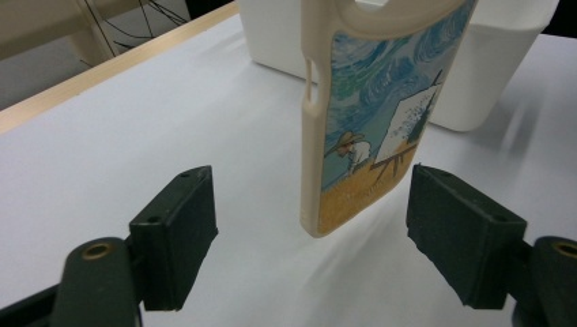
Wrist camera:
- Estimate depth: the point at (534, 270). A rough figure will do. Tell me briefly.
- 6 centimeters or so.
- Would you say the point at (162, 121) is behind the point at (143, 37), depth-wise, from the camera's view?
- no
- What's nearer the camera in this picture, the point at (240, 79) or the point at (354, 266)? Tell me briefly.
- Going with the point at (354, 266).
- Has the point at (423, 32) got more than 5 centimeters of space between it and the camera?
- yes
- Estimate the real-world distance between the point at (423, 32) and the point at (354, 266). A rough figure will do. Tell me briefly.
- 14 centimeters
